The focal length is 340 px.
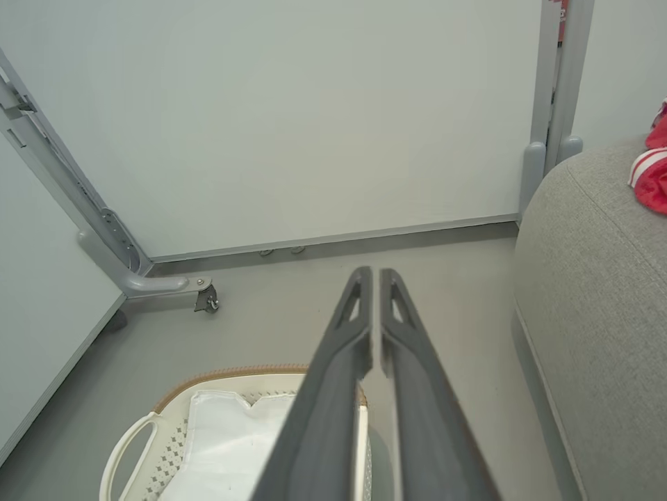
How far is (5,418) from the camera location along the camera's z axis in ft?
1.879

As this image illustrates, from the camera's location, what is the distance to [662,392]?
0.643ft

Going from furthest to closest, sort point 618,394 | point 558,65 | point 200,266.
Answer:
point 200,266 → point 558,65 → point 618,394

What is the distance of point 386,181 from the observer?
0.736 m

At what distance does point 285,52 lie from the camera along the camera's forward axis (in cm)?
62.6

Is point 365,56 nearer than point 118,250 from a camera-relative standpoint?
Yes

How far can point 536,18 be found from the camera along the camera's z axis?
1.750 feet

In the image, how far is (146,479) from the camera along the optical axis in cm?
43.1

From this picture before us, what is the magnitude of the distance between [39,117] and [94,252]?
0.980ft

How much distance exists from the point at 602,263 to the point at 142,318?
0.984 m

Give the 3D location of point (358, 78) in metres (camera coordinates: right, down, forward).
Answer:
(0.046, -0.311, 0.631)

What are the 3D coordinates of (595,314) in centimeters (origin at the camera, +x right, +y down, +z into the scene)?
(23.1, 5.6, 27.1)

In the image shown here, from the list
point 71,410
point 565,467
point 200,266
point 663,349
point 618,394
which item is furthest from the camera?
point 200,266

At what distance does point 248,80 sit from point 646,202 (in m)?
0.642

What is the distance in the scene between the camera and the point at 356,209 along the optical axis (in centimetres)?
78.8

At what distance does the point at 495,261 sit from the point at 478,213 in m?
0.115

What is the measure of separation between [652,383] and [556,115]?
569 millimetres

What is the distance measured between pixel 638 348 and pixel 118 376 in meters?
0.909

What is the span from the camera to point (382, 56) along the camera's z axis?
0.604m

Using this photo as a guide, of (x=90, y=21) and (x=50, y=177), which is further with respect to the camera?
(x=50, y=177)

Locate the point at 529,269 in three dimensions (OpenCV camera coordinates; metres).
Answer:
(0.257, 0.024, 0.419)

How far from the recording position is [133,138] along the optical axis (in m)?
0.767

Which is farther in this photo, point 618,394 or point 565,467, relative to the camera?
point 565,467
